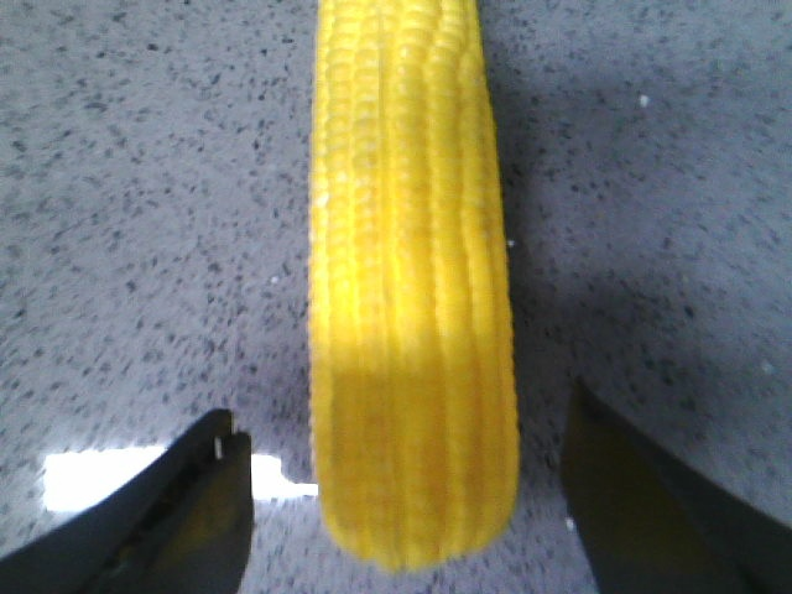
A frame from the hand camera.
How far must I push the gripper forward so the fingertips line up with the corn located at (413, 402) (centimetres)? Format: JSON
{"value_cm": 2.0}
